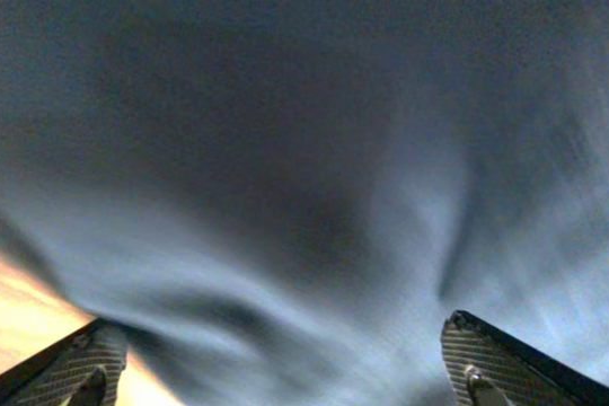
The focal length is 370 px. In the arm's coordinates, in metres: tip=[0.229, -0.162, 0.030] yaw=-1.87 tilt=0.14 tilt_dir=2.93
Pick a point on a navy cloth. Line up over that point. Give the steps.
Navy cloth: at (285, 175)
Where the gripper would land: (281, 231)
Error right in the image ≈ 0.001 m
Error up in the image ≈ 0.023 m
Image right, in the arm's axes = (cos(yaw), sin(yaw)) = (cos(-1.87), sin(-1.87)) = (-0.295, -0.956)
Image up, in the arm's axes = (-sin(yaw), cos(yaw)) = (0.956, -0.295)
Move = error right * image right + error up * image up = 0.001 * (-0.295, -0.956) + 0.023 * (0.956, -0.295) = (0.022, -0.008) m
Target = tip + move = (0.229, -0.162) + (0.022, -0.008) = (0.251, -0.170) m
Distance to move = sqrt(0.022^2 + (-0.008)^2) = 0.023 m
Lined up already (within 0.02 m)? 0.023 >= 0.02, so no
